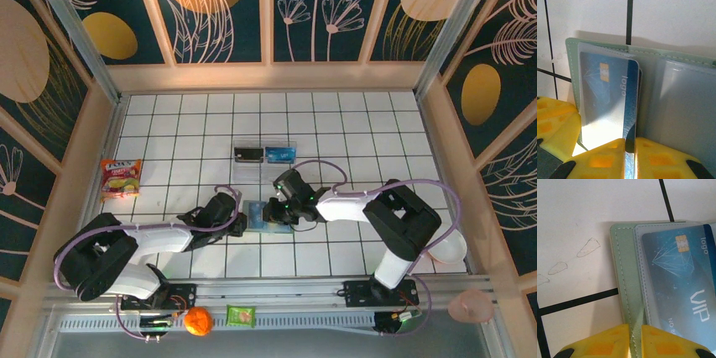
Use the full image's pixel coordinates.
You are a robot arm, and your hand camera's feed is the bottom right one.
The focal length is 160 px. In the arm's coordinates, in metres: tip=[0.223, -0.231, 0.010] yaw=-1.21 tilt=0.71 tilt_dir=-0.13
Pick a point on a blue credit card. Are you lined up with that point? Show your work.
Blue credit card: at (688, 286)
Going straight down, the gripper lands at: (634, 332)
Offset right in the image ≈ 0.034 m
Offset up in the image ≈ 0.029 m
Image right, in the arm's axes = (cos(yaw), sin(yaw)) = (cos(-1.21), sin(-1.21)) = (0.353, -0.936)
Image up, in the arm's axes = (-sin(yaw), cos(yaw)) = (0.936, 0.353)
Move = offset right × image right + offset up × image up = 0.034 × (0.353, -0.936) + 0.029 × (0.936, 0.353) = (0.039, -0.022) m
Goal = tip + move = (0.223, -0.231) + (0.039, -0.022) = (0.262, -0.253) m
Distance to move = √(0.039² + (-0.022)²) = 0.045 m
Lined up (within 0.02 m)? 0.045 ≥ 0.02, so no
